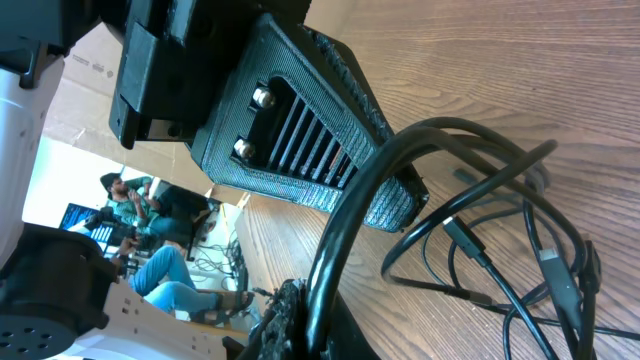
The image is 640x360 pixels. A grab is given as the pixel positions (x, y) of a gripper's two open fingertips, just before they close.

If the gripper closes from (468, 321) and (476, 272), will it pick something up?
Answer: Yes

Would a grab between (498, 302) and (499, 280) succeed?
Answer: No

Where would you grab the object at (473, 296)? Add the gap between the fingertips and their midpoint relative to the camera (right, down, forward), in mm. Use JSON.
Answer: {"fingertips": [[441, 302], [445, 276]], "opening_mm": 30, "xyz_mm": [147, 130, 377]}

